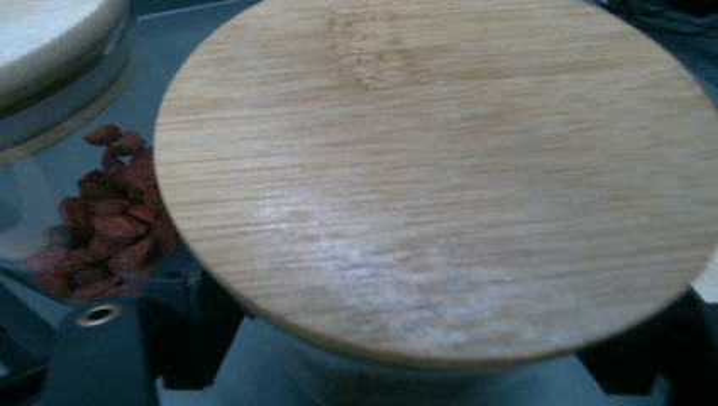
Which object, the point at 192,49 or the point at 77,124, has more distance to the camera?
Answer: The point at 192,49.
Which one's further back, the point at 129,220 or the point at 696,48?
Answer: The point at 696,48.
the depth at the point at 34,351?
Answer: 4.1 inches.
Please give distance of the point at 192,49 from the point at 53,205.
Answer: 7.0 inches.
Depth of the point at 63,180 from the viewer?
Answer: 3.0 inches.
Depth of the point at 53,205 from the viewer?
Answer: 3.2 inches.
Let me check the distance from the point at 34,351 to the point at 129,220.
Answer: 1.9 inches.
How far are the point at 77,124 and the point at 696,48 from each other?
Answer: 77.8 inches.
